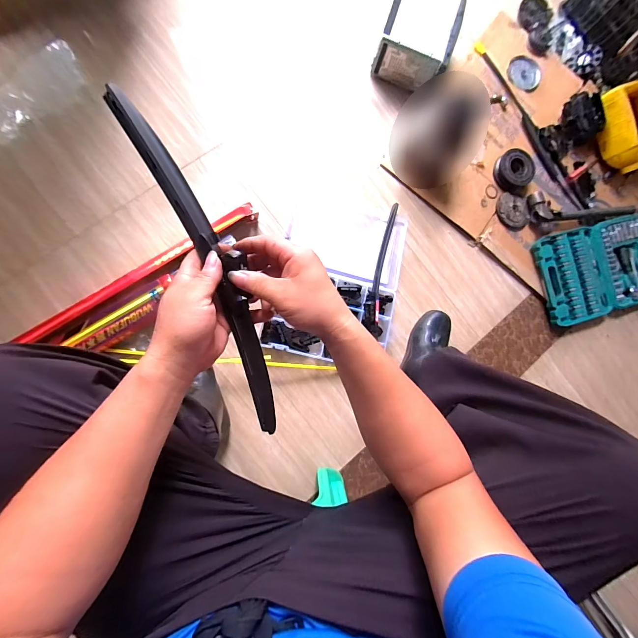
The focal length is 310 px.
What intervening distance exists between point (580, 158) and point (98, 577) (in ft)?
4.32

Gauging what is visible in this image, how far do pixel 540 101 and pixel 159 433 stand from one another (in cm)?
126.5

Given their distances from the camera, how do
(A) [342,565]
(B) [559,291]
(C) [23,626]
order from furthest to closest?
(B) [559,291]
(A) [342,565]
(C) [23,626]

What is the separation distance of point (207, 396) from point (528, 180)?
971 mm

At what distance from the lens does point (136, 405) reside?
0.27 meters

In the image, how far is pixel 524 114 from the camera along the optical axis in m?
0.89

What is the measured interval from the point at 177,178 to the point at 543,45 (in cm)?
116.6

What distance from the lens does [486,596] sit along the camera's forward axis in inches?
8.83

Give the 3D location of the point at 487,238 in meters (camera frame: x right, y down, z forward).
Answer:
(0.459, -0.219, 0.843)

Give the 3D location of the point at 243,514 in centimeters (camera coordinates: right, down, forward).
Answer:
(-9.2, 23.7, 37.5)

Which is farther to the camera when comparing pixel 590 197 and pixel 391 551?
pixel 590 197

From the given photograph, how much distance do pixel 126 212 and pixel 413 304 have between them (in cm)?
73.4

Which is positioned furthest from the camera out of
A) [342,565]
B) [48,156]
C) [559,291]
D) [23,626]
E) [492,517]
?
[559,291]

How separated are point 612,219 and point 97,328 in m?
1.36

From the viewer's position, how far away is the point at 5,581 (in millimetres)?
213

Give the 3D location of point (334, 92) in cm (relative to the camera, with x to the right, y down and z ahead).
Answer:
(4.3, -62.5, 85.4)

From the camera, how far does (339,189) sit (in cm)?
82.6

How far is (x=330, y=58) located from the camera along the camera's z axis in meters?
0.87

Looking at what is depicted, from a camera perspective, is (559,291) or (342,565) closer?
(342,565)

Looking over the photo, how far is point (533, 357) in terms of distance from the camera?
855 mm

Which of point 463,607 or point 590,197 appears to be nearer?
point 463,607

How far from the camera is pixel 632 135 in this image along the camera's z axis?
80.8 cm

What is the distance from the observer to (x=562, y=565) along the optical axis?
11.95 inches
